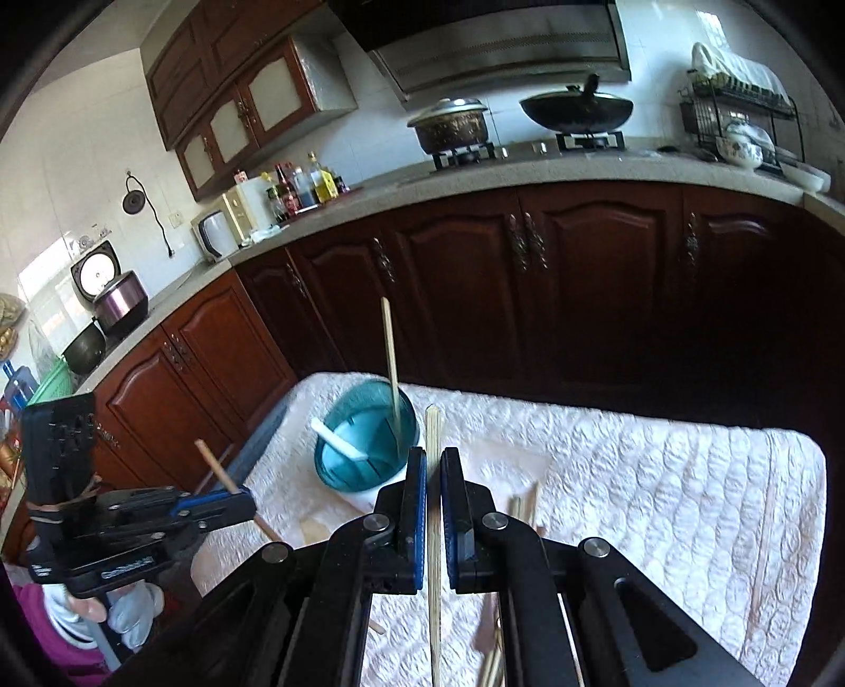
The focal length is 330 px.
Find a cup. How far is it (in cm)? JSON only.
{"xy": [364, 444], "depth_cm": 38.0}
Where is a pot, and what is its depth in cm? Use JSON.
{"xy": [449, 127], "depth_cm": 72.5}
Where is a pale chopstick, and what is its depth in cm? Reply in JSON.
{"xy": [432, 433], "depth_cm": 11.6}
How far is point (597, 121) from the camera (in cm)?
56.4
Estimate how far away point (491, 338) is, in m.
0.976
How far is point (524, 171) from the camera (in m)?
0.596
